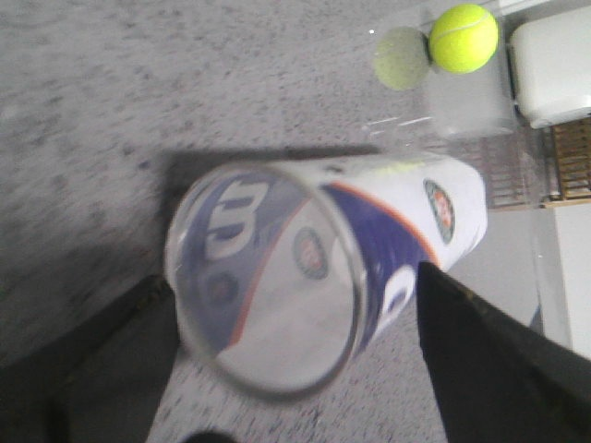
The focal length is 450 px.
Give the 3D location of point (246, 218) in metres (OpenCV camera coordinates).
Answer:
(-0.019, 0.007, 0.174)

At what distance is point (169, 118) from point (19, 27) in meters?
0.055

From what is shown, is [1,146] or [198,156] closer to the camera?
[1,146]

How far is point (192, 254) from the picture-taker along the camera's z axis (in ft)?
0.535

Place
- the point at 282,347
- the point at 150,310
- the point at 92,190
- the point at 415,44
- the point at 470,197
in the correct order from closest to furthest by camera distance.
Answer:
the point at 150,310 → the point at 92,190 → the point at 282,347 → the point at 470,197 → the point at 415,44

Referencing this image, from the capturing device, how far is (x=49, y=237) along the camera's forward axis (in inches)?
5.19

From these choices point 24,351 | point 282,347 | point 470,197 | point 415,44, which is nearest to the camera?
point 24,351

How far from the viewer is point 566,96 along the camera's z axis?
96.6 centimetres

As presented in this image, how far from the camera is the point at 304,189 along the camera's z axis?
5.32 inches

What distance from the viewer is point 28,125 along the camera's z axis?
0.132 metres

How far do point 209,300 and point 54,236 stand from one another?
0.191ft

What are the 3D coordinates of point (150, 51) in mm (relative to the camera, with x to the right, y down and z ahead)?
(-55, -56, 171)

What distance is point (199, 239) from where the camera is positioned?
0.540 feet

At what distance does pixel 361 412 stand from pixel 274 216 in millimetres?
150

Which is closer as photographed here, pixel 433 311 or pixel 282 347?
pixel 433 311

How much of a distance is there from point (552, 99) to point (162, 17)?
3.321 ft

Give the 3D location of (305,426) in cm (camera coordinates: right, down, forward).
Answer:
(0.4, 10.9, 21.9)

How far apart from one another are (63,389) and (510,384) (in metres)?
0.070

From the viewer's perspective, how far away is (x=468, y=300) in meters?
0.093

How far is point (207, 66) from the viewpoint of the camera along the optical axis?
19.6cm

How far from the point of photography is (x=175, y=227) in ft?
0.525

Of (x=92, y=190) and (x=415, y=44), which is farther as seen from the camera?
(x=415, y=44)
